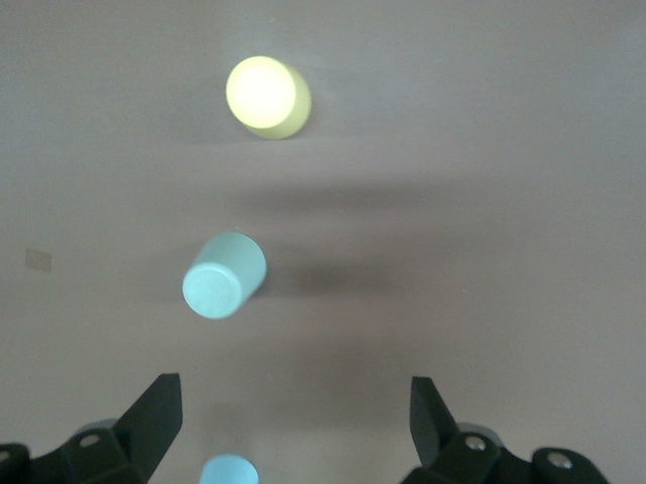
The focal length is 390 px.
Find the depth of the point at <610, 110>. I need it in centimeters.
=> approx. 38.8 centimeters
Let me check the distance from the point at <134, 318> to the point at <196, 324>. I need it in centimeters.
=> approx. 7.4 centimeters
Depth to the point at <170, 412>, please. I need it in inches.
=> approx. 5.4 inches
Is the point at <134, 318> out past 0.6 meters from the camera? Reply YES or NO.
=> NO
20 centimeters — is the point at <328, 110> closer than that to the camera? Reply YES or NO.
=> NO
